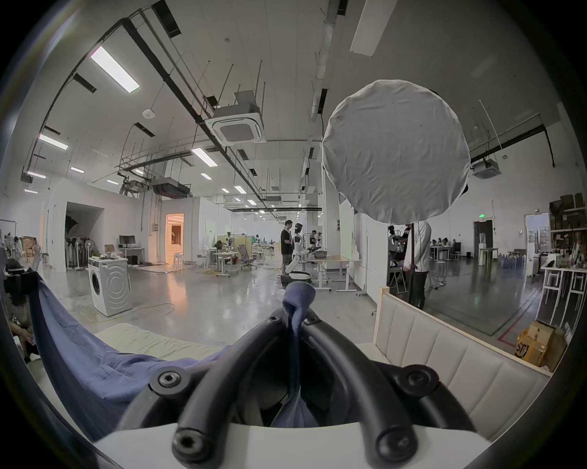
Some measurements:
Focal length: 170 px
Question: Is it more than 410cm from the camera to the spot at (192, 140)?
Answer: yes

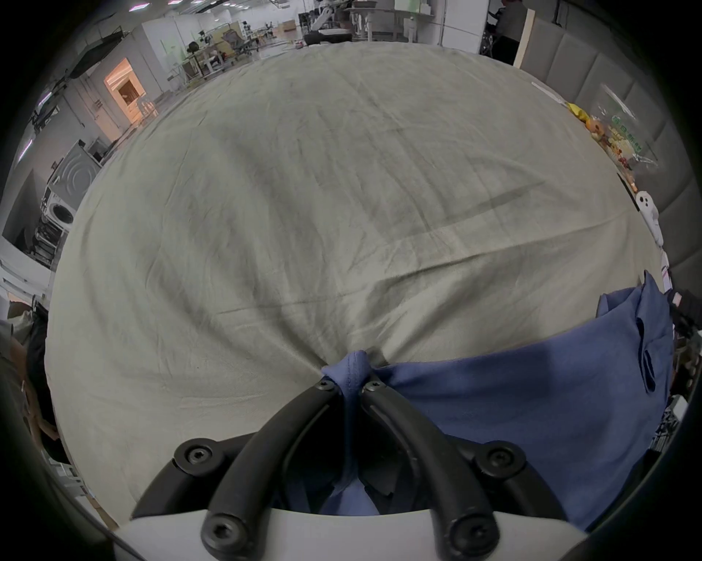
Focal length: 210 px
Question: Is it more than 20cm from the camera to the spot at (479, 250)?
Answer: no

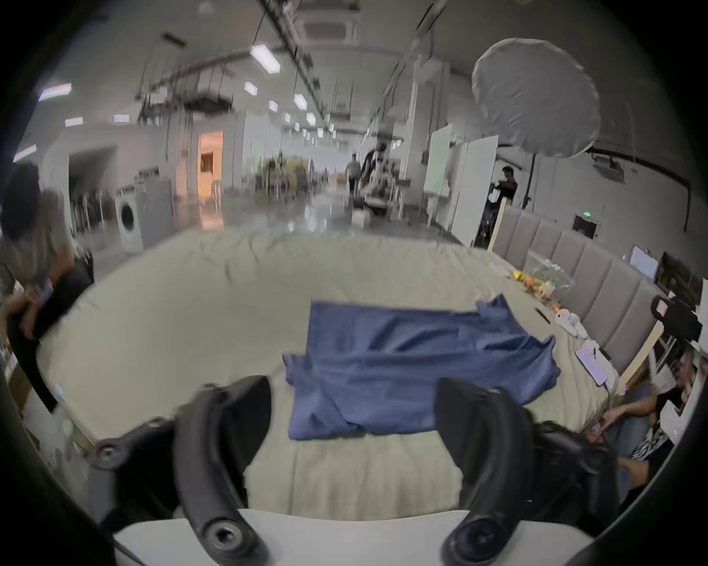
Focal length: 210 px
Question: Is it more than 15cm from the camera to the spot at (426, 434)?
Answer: yes

